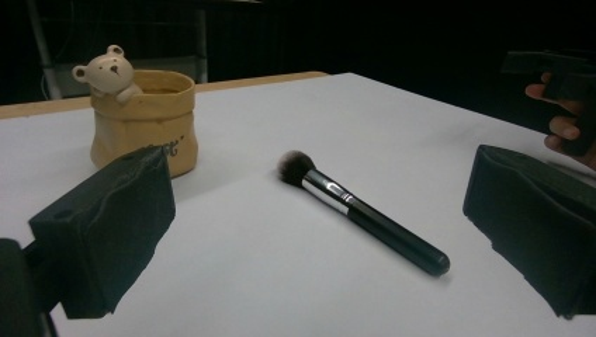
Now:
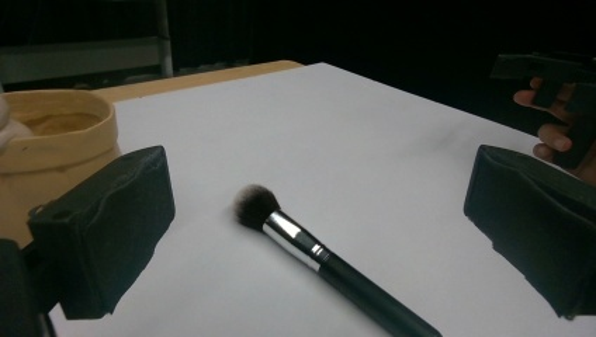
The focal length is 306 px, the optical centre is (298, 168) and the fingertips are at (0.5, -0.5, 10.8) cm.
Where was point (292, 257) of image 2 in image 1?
[326, 205]
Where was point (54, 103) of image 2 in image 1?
[148, 80]
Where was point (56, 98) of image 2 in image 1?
[150, 77]
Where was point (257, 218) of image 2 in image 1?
[298, 174]
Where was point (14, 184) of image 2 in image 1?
[129, 129]
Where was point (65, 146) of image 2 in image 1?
[163, 104]
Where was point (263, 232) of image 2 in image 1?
[302, 187]
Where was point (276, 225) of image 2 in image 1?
[312, 179]
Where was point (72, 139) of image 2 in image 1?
[168, 99]
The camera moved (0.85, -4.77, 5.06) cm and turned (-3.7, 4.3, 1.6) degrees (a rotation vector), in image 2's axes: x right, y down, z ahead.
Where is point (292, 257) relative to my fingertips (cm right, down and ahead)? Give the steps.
Match in image 1: (326, 205)
Lens distortion: small
Corrected for the turn = (326, 205) rotated by (3.7, -4.3, -1.6) degrees = (304, 184)
Disparity in y = 184 - 257 = -73 px
Pixels from centre = 184 - 168 = 16 px
Depth = (focal length * move down - pixels from centre * move ahead) / disparity = (306 * (-4.77) - 16 * 5.06) / (-73) = (-1459.62 - 80.96) / (-73) = -1540.58 / (-73) = 21.1 cm
Right of the camera = (x - centre x) * depth / focal length = (292 - 298) * 21.1 / 306 = -0.4 cm
Down from the camera = (y - centre y) * depth / focal length = (257 - 168) * 21.1 / 306 = 6.1 cm
Offset = (right, down, depth) - fingertips = (-0.4, 6.1, 21.1) - (0.5, -0.5, 10.8) = (-0.9, 6.6, 10.3) cm
Would the fingertips close on that exact spot? no
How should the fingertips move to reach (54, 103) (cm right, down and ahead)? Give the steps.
Match in image 1: (148, 80)
Lens distortion: small
Corrected for the turn = (148, 80) rotated by (3.7, -4.3, -1.6) degrees = (112, 59)
Disparity in x = 112 - 54 = 58 px
Pixels from centre = 112 - 298 = -186 px
Depth = (focal length * move right - pixels from centre * move ahead) / disparity = (306 * 0.85 - (-186) * 5.06) / 58 = (260.1 - (-941.16)) / 58 = 1201.26 / 58 = 20.7 cm
Right of the camera ~ -16.7 cm
Down from the camera ~ -4.5 cm
Offset = (right, down, depth) - fingertips = (-16.7, -4.5, 20.7) - (0.5, -0.5, 10.8) = (-17.2, -4.0, 9.9) cm
Would the fingertips close on that exact spot? no
